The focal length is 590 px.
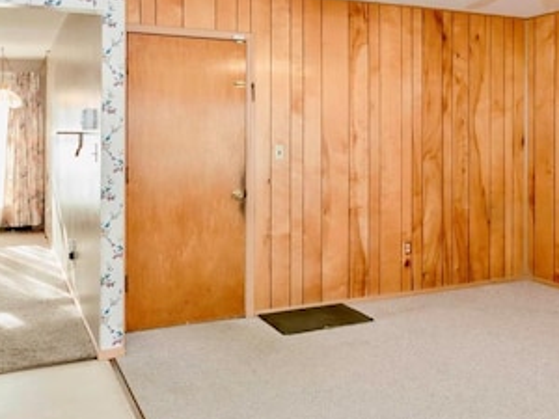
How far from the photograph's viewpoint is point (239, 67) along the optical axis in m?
4.20

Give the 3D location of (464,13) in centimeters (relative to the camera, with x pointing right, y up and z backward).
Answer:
(161, 171, -501)

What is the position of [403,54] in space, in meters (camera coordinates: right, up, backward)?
(1.03, 1.29, -4.80)

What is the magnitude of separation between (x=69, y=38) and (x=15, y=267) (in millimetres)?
2511

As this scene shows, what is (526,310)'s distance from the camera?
4.54 meters

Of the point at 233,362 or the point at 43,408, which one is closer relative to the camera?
the point at 43,408

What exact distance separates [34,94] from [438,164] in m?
5.91

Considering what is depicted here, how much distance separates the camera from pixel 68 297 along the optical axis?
16.4 feet

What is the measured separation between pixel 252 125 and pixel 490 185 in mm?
2359

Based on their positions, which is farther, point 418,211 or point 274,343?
point 418,211

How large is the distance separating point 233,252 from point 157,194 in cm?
71

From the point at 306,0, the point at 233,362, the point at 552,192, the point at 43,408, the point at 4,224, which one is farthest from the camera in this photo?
the point at 4,224

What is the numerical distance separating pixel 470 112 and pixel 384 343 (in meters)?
2.38

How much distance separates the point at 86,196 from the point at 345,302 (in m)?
2.15

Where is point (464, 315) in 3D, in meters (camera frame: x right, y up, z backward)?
(1.36, -0.76, -4.41)

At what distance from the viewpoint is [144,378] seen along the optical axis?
328 cm

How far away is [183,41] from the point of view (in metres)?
3.99

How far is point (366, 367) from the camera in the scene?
3418 mm

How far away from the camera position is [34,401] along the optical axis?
3051 mm

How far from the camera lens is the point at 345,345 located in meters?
3.79

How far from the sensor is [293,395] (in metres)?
3.05

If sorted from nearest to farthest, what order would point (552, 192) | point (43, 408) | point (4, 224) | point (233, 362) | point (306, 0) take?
point (43, 408) → point (233, 362) → point (306, 0) → point (552, 192) → point (4, 224)
